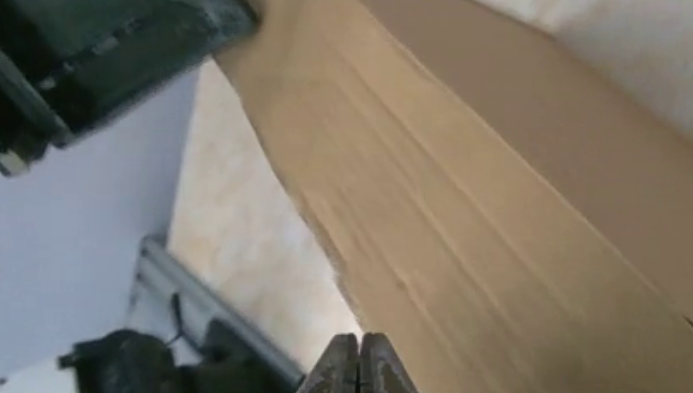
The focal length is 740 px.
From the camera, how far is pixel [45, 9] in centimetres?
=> 26.4 cm
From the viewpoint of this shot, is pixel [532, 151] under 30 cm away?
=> yep
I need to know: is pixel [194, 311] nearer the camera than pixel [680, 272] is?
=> nope
